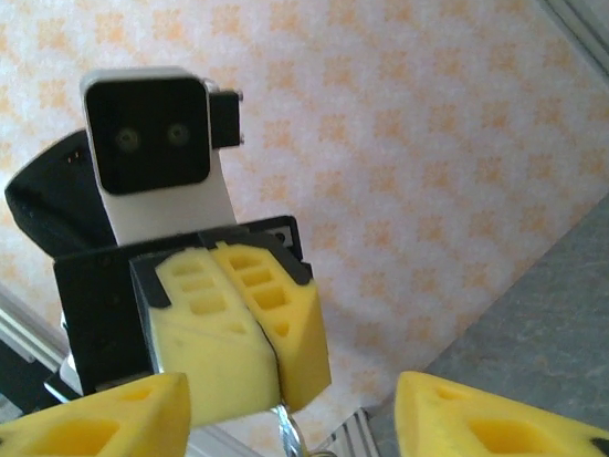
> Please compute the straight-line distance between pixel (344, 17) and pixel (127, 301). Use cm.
Approximately 67.4 cm.
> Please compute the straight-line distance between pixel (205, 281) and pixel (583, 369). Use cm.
Approximately 55.7 cm.
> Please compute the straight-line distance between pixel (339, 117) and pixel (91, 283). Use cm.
Approximately 62.9 cm.
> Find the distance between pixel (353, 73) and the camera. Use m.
That's 0.723 m.
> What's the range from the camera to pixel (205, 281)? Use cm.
Looks like 13.1 cm.
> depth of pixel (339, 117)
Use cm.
Maybe 73.3 cm.
